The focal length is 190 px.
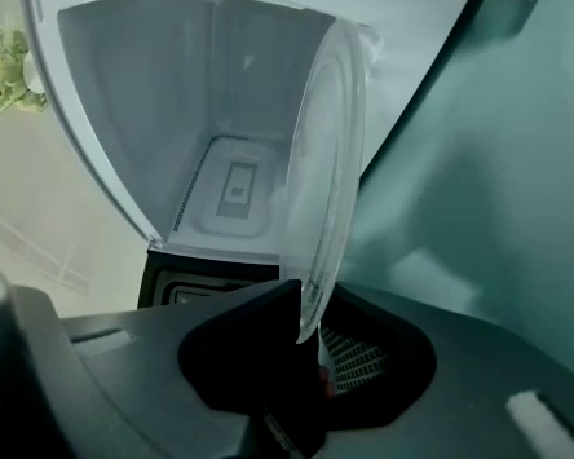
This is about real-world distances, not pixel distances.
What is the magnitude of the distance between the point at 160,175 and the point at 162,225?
0.067 meters

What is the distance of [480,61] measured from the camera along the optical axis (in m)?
0.041

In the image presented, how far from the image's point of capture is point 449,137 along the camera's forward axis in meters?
0.071

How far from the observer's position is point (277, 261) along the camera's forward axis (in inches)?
11.44

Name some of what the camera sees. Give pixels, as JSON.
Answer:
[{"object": "round clear glass turntable plate", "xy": [334, 160]}]

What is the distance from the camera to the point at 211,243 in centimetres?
28.4

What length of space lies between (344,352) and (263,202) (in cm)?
27.6

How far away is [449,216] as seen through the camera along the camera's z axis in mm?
78

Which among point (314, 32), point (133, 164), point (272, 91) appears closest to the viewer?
point (133, 164)

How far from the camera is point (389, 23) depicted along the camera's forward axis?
46 mm

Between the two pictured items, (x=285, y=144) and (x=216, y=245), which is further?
(x=285, y=144)

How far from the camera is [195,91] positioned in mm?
246

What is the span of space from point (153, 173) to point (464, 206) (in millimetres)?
277

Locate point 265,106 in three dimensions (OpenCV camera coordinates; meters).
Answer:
(-0.046, -0.228, 0.321)

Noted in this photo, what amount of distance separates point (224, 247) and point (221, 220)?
4.8 cm

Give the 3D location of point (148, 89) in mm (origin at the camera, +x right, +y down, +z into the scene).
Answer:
(-149, -131, 148)

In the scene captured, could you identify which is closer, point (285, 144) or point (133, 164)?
point (133, 164)

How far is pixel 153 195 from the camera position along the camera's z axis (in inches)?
8.32
